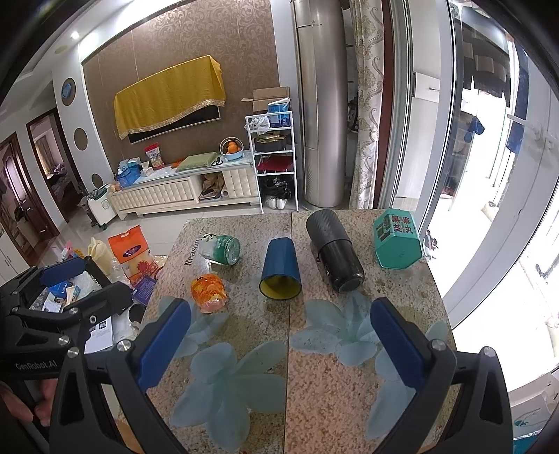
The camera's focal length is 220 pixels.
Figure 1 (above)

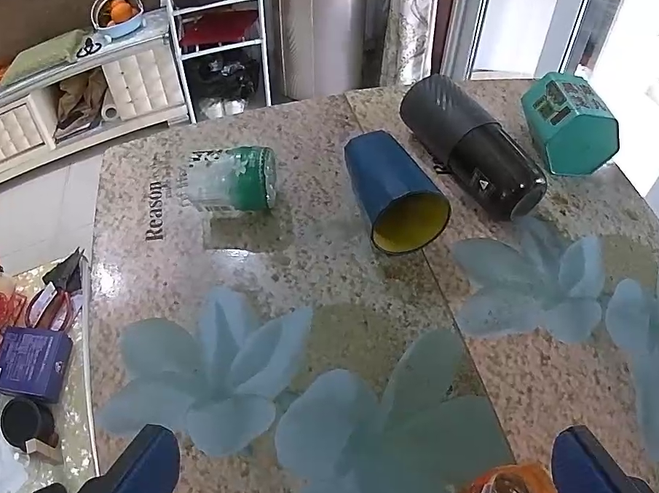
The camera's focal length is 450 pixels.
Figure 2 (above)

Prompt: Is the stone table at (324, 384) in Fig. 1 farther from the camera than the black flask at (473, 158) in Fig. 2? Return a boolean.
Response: false

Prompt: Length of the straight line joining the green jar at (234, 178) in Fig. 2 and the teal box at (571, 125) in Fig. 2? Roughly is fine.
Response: 14 inches

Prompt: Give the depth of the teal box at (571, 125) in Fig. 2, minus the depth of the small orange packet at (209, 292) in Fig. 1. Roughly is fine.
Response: 3 inches

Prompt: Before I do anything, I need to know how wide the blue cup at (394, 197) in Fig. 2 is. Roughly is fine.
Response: 3 inches

